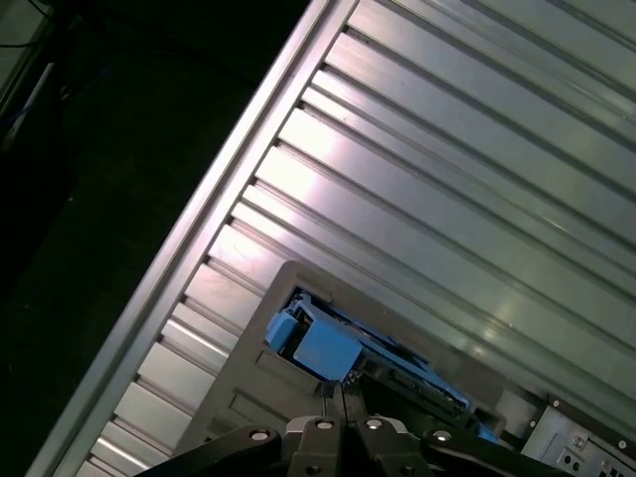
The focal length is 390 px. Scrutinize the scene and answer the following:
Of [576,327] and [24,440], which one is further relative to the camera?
[24,440]

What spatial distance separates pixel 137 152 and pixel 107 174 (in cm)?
11.0

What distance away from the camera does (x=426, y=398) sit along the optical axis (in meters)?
0.187

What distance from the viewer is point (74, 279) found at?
3.747 ft

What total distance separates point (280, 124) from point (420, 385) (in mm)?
247

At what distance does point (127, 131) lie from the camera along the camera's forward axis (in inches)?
45.46

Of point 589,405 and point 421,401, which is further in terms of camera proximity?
point 589,405

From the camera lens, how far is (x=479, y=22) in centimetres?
34.7

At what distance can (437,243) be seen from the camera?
1.126 ft

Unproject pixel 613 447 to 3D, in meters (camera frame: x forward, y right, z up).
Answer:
(0.271, 0.206, -0.143)

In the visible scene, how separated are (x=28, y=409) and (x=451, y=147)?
4.475 feet

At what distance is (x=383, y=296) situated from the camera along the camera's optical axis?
342 mm

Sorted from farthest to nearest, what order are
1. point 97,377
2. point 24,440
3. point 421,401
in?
point 24,440, point 97,377, point 421,401

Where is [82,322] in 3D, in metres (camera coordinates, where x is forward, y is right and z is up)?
(1.138, -0.688, -0.232)

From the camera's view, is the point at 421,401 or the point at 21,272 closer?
the point at 421,401

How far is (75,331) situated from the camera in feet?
3.732

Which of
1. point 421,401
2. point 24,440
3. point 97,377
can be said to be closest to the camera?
point 421,401

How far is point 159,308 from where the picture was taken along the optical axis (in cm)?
34.0

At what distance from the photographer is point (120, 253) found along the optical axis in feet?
3.750

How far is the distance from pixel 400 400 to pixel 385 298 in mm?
159

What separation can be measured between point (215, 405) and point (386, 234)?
20.6 cm

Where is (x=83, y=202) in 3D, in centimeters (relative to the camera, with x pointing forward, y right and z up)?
(115.0, -69.2, 12.0)

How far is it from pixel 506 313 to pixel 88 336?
1.171 metres
